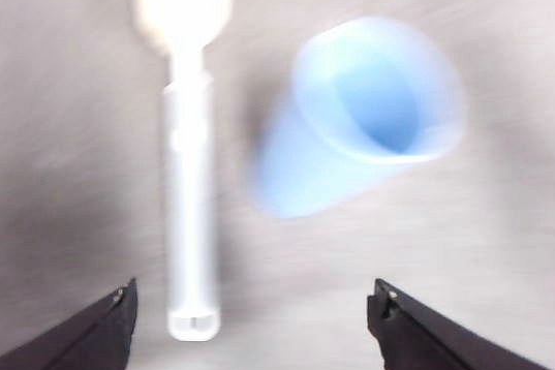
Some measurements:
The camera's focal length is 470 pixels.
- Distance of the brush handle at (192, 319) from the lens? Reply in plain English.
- In camera coordinates, the brush handle at (192, 319) has a depth of 27.4 centimetres.
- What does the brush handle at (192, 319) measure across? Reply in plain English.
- Edge to edge, the brush handle at (192, 319) spans 2.9 centimetres.
